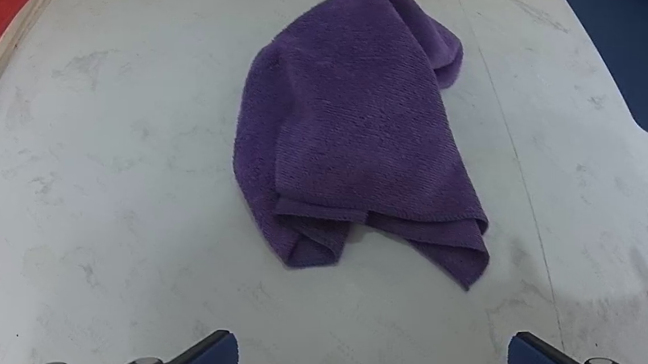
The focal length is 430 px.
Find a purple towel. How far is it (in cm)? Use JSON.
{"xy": [359, 125], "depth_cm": 26.2}
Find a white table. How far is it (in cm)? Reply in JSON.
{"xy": [108, 120], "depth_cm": 31.7}
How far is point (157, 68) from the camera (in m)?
0.344
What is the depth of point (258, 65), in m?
0.276
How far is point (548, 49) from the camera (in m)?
0.390
